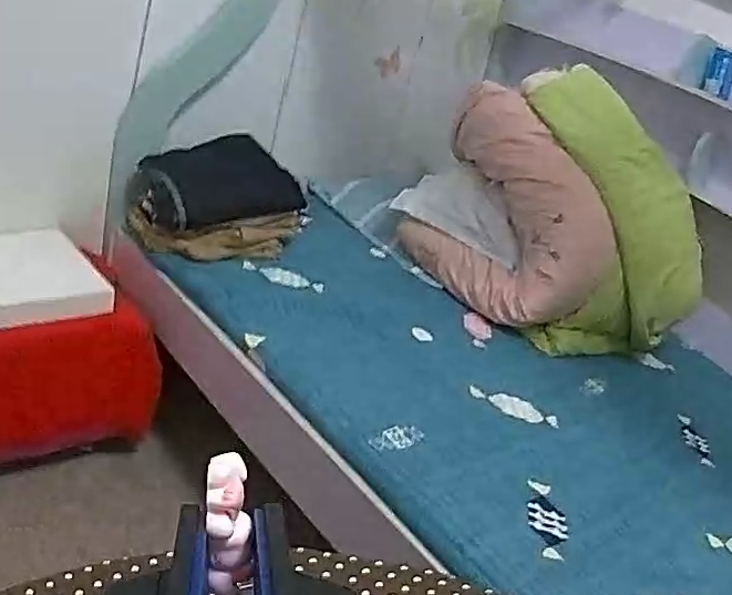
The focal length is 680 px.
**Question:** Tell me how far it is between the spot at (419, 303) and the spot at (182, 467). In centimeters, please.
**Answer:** Approx. 62.2 centimeters.

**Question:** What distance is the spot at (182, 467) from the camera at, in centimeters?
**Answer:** Approx. 141.9 centimeters.

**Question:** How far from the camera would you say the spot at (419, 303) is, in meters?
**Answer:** Approx. 1.458 meters.

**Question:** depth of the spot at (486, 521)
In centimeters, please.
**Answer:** Approx. 90.1 centimeters.

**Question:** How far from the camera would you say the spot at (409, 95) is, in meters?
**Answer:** Approx. 1.910 meters.

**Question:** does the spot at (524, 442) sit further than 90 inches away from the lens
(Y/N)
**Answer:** N.

